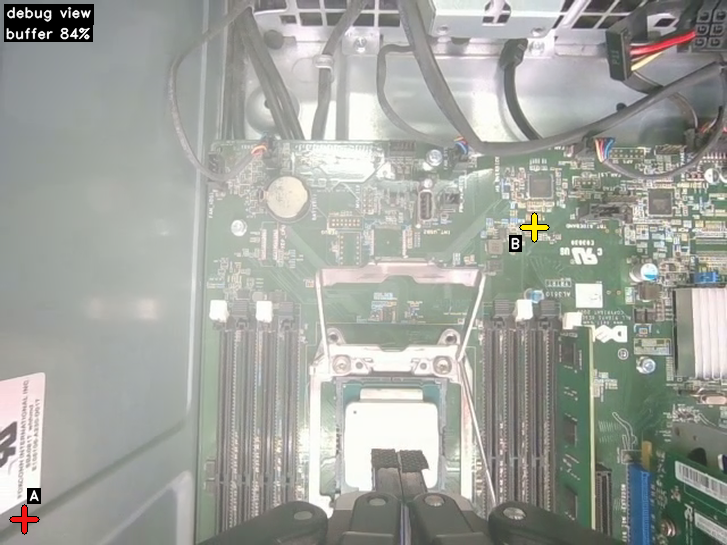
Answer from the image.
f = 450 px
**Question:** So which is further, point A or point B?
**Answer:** Point B.

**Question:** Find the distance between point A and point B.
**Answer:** 0.214 m.

